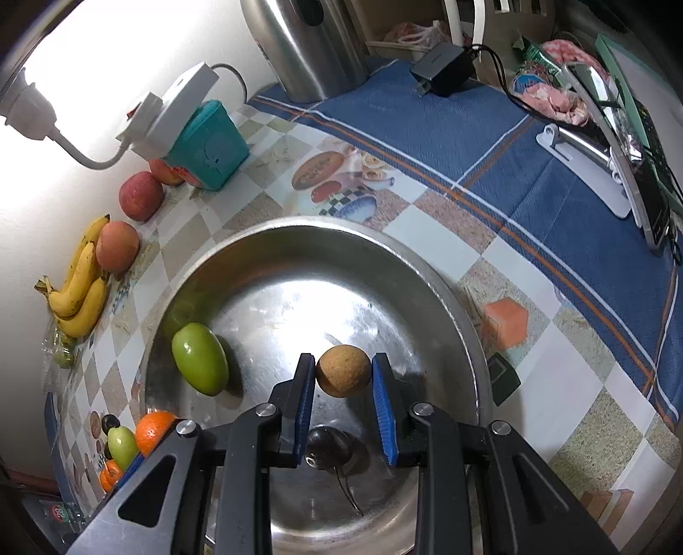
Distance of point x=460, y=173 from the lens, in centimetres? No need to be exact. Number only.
17
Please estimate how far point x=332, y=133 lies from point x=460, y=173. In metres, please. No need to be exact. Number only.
0.13
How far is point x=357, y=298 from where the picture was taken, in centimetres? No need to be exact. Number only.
16
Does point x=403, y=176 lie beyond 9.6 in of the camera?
no
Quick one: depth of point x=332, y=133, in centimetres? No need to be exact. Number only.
23
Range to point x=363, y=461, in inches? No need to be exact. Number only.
5
